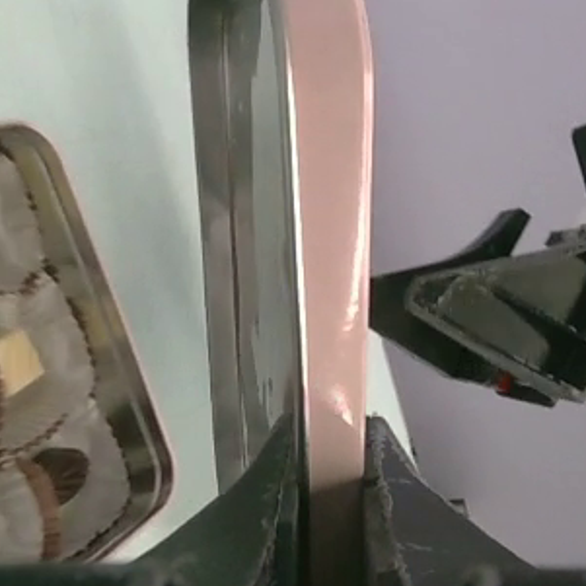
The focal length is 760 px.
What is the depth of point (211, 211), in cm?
22.8
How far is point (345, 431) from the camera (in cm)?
11.3
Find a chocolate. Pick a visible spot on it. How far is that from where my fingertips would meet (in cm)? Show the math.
Where the fingertips would meet: at (332, 435), depth ~ 14.9 cm
Chocolate: at (65, 464), depth ~ 33.9 cm
Ahead = object depth - fingertip depth = 33.9 - 14.9 = 19.0 cm
Right of the fingertips ~ -12.2 cm
Down from the fingertips ~ 3.6 cm
Total distance = sqrt(ahead**2 + right**2 + down**2) = sqrt(19.0**2 + (-12.2)**2 + 3.6**2) = 22.9 cm
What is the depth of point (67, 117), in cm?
40.6
